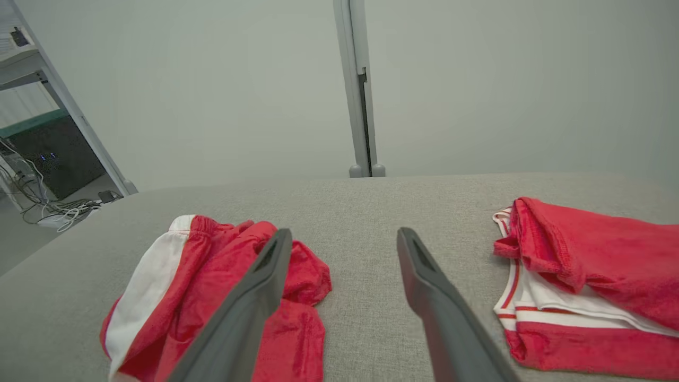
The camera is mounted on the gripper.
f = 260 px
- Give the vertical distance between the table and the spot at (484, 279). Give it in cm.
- Its height is 0.0 centimeters.
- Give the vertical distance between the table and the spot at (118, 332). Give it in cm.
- It's 6.4 centimeters up.
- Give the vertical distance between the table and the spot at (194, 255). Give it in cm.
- It's 9.0 centimeters up.
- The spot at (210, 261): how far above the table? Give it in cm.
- It's 7.9 centimeters up.
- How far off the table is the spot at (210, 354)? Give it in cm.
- It's 15.4 centimeters up.
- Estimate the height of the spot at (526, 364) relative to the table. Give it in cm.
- It's 0.0 centimeters up.
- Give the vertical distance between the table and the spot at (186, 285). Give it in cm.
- Its height is 7.6 centimeters.
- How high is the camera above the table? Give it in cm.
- It's 20.7 centimeters up.
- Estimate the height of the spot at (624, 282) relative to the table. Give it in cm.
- It's 4.1 centimeters up.
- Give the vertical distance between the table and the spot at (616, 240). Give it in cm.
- It's 3.1 centimeters up.
